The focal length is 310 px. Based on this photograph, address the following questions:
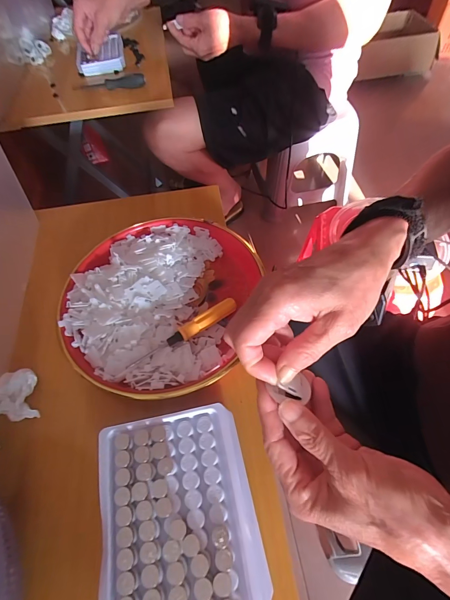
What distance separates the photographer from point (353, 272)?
0.194m

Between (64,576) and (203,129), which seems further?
(203,129)

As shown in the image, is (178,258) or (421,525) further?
(178,258)

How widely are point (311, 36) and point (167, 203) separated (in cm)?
48.1

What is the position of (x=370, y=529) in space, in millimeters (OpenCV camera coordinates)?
(80, 126, 170)

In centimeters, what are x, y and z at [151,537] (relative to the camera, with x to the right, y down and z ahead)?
(-4.8, 15.6, 20.2)

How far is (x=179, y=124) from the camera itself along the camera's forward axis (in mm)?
636

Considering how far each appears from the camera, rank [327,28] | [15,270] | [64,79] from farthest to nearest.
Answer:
[64,79]
[327,28]
[15,270]

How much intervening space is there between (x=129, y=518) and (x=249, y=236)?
94.8cm

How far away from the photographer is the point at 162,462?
223 millimetres

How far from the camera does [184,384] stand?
0.283 meters

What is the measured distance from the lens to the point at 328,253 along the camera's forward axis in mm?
211

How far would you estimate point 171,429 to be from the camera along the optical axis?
241 mm

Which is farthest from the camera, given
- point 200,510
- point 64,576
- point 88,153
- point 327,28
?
point 88,153

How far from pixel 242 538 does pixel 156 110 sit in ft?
2.179

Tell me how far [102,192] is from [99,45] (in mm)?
620

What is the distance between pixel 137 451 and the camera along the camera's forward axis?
229 millimetres

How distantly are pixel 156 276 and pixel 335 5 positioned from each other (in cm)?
62.8

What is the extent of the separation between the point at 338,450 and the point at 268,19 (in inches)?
28.92

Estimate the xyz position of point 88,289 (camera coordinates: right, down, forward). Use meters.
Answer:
(-0.149, -0.012, 0.337)

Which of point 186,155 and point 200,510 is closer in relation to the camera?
point 200,510

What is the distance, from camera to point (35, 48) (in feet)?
2.157

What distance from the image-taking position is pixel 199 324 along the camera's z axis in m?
0.314
